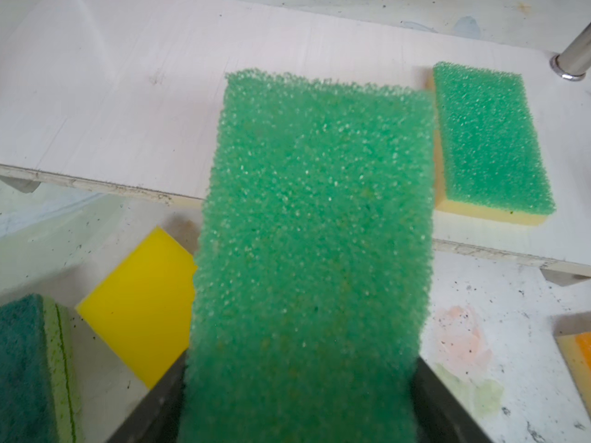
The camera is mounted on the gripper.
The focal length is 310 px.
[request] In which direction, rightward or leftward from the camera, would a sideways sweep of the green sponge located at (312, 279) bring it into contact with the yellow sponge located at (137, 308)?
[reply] leftward
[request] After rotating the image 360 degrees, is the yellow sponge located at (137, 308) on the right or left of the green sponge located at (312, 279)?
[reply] left
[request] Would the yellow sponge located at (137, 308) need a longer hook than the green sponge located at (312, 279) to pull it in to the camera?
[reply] yes
